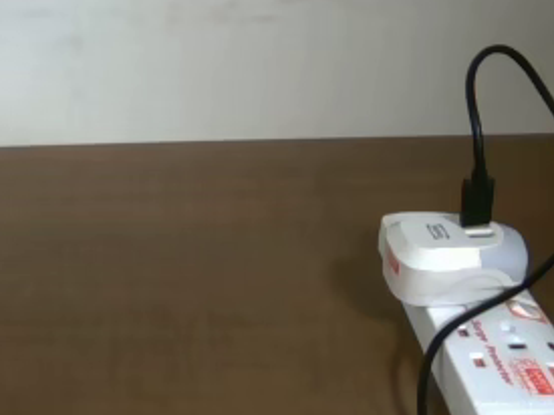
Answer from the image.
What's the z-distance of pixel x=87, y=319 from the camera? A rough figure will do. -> around 15 inches
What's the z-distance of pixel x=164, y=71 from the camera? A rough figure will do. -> around 23 inches
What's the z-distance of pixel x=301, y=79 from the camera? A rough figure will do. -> around 24 inches
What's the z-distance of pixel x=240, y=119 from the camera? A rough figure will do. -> around 24 inches
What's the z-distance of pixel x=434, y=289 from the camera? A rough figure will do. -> around 14 inches
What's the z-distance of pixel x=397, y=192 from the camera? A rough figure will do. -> around 22 inches
